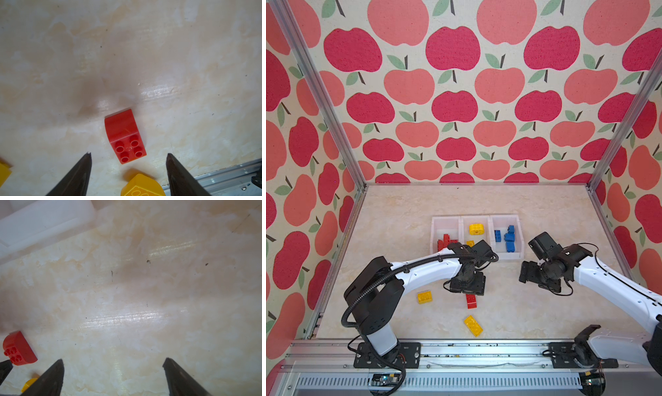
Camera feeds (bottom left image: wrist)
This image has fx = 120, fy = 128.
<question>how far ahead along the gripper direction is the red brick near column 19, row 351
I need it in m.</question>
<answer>around 0.085 m</answer>
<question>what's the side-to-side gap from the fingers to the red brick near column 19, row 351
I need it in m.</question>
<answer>left 0.165 m</answer>
